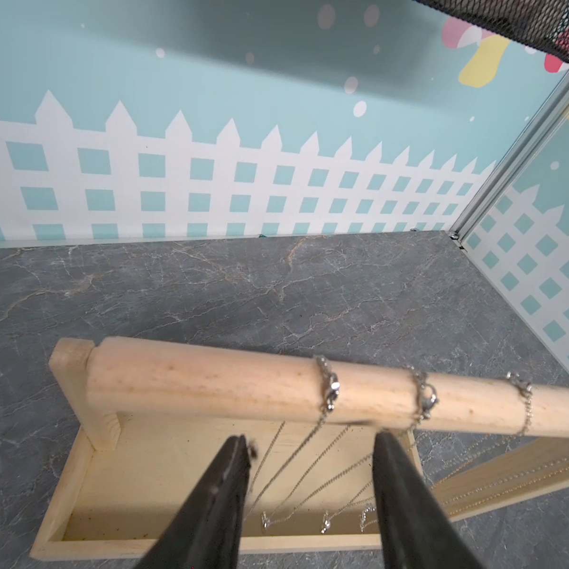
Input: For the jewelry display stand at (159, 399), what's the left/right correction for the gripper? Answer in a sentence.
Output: That's 0.037 meters to the left.
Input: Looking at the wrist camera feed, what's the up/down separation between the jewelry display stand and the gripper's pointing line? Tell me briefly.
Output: Just 0.025 meters up.
